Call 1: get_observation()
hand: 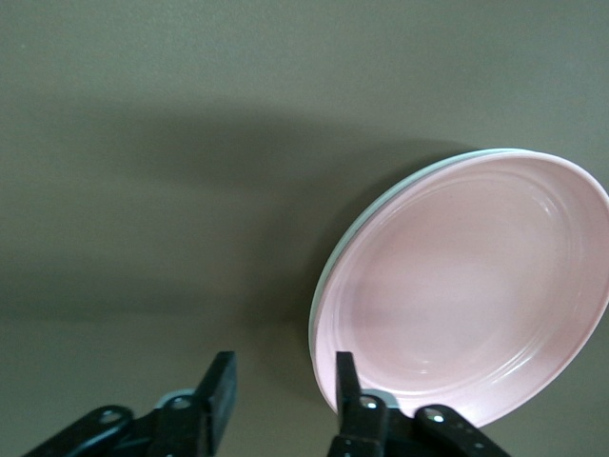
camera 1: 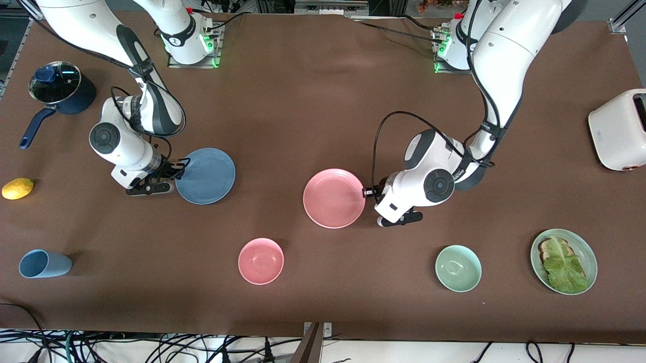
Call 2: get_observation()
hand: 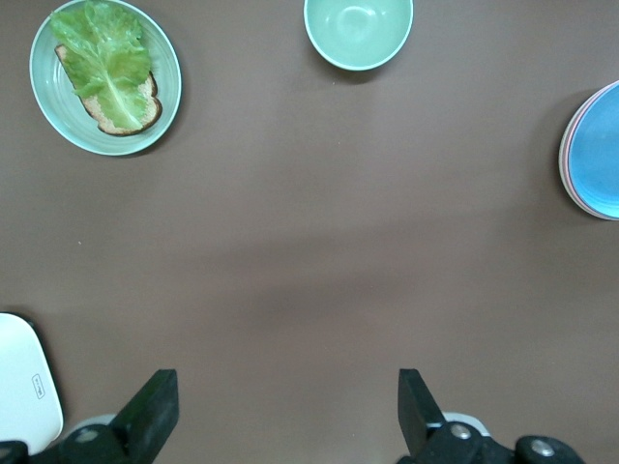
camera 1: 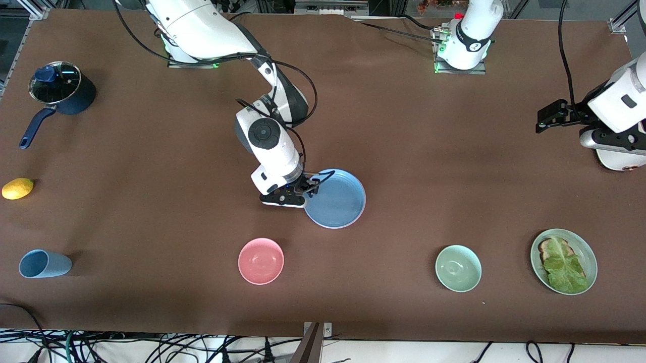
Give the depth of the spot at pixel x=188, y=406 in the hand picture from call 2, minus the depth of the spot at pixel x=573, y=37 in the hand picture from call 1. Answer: 42.3 cm
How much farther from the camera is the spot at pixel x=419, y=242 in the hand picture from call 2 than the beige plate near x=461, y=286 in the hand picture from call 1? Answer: 33.2 cm
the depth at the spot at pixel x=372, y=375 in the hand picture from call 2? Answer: 61.0 cm
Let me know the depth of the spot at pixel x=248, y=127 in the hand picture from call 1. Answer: 18.0 cm
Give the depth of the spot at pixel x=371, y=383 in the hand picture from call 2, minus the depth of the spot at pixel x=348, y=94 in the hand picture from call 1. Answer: 42.8 cm
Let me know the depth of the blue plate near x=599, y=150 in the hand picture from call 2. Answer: 53.0 cm
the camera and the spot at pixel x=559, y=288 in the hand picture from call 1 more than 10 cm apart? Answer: yes
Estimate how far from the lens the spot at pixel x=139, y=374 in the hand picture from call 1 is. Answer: 21.9 cm
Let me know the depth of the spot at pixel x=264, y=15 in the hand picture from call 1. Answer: 16.3 cm
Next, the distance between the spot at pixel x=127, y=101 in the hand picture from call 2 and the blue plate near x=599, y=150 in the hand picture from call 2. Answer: 66.6 cm
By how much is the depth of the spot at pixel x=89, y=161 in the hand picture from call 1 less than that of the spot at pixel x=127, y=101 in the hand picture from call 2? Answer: 33.7 cm
